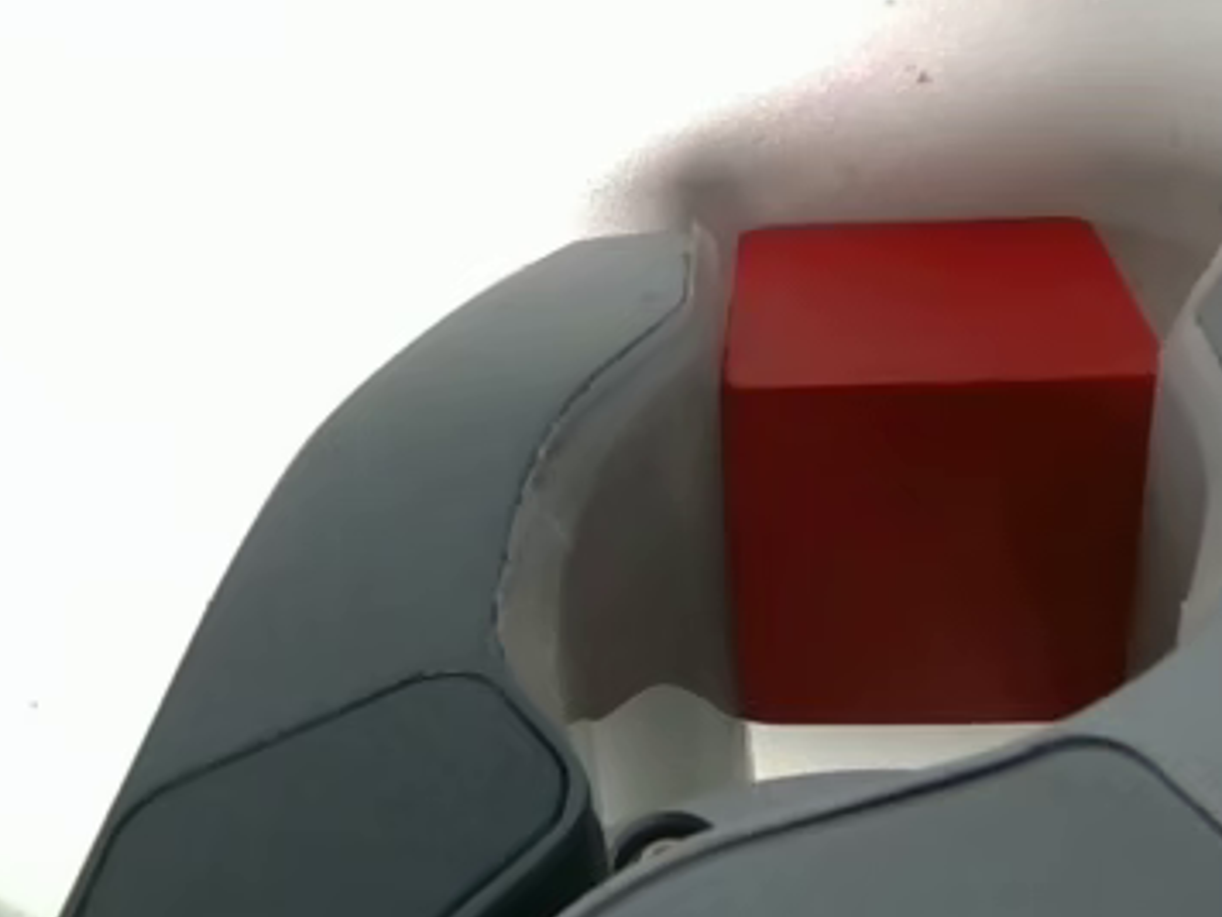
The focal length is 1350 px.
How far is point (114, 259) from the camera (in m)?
0.163
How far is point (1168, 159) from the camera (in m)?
0.147
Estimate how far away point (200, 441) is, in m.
0.174
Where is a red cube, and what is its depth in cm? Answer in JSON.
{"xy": [935, 382], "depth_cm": 11.3}
